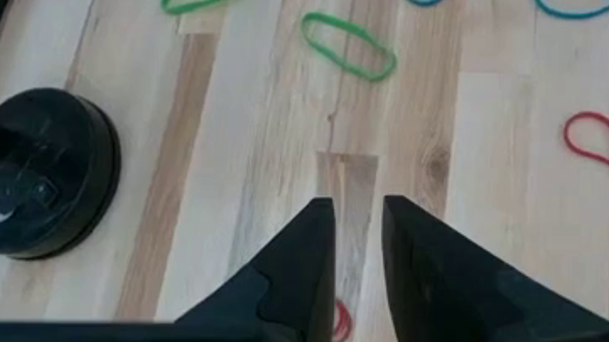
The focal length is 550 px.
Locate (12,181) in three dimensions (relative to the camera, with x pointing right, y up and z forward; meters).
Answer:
(-0.205, -0.007, 0.386)

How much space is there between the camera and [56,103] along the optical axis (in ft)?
1.308

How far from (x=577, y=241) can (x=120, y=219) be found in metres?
0.293

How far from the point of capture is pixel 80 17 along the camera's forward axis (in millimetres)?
453

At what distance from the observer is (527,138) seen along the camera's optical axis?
0.317 meters

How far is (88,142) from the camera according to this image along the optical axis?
0.381m

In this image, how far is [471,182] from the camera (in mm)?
321

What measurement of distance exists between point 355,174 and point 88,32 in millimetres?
261

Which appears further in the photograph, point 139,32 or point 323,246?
point 139,32

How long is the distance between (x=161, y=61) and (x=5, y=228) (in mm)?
159

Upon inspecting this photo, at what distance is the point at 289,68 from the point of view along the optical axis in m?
0.378

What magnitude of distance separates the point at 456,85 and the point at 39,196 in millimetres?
287

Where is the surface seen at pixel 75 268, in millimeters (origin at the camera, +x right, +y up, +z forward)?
(-161, -68, 392)

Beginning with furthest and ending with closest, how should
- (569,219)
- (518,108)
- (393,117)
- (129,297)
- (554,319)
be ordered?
(129,297) → (393,117) → (518,108) → (569,219) → (554,319)

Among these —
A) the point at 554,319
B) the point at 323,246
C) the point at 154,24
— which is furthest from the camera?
the point at 154,24

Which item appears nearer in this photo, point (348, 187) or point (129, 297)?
point (348, 187)

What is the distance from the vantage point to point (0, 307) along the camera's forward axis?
0.403 meters

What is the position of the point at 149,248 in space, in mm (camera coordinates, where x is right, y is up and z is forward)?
(-105, -52, 377)

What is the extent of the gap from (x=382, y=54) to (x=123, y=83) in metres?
0.201

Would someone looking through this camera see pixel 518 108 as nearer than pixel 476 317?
No

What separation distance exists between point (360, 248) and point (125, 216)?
17.0cm

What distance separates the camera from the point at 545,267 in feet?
0.981

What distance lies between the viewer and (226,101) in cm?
38.7
